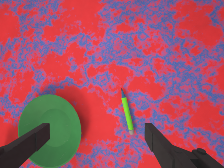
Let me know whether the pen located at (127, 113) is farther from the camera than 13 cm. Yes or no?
Yes.
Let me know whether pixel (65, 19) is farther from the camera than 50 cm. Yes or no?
No.
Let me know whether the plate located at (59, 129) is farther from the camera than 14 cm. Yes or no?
Yes.
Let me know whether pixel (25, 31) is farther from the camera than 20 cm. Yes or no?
Yes.
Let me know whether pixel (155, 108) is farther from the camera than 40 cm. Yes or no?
No.
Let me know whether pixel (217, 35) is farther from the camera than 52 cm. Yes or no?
No.
